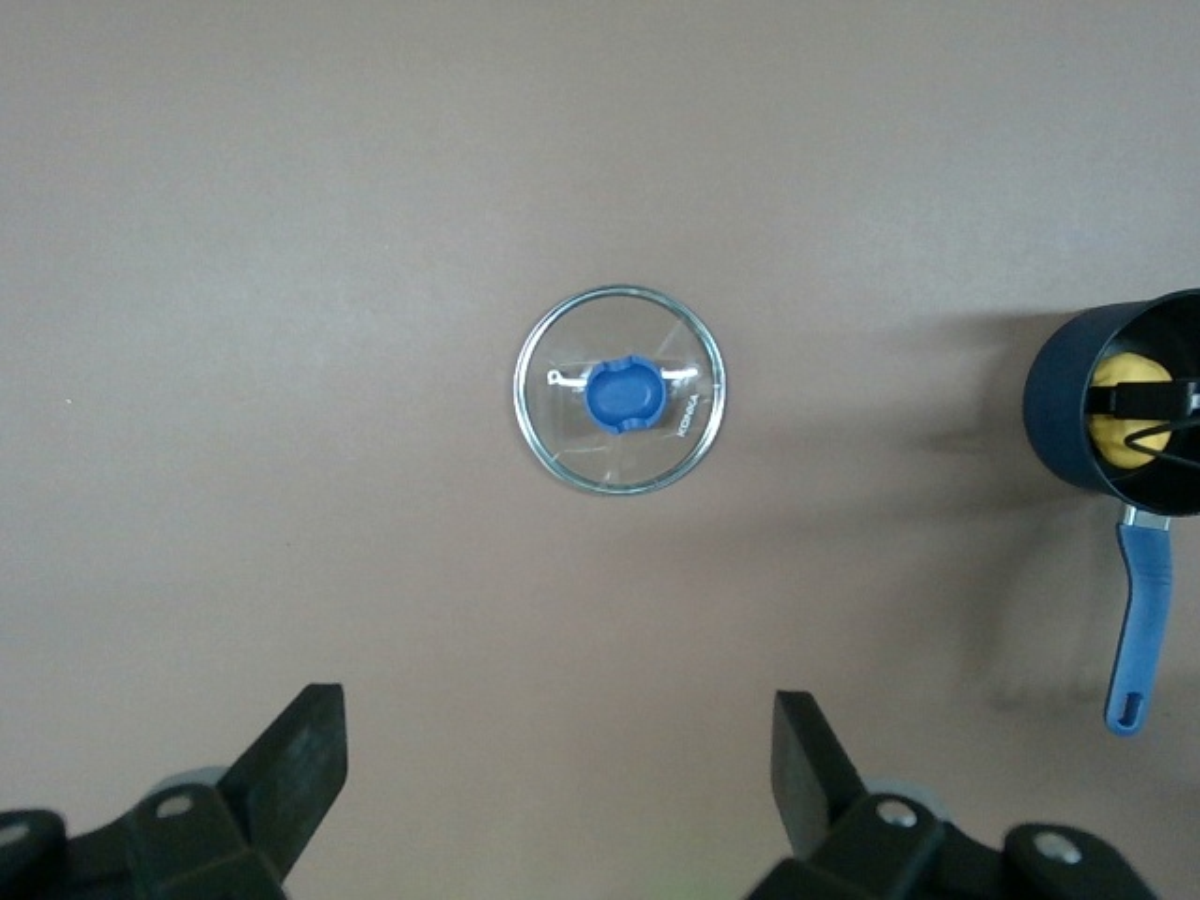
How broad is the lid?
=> Approx. 6.8 inches
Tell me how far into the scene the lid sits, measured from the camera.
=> Approx. 21.5 inches
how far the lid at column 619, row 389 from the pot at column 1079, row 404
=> Approx. 13.5 inches
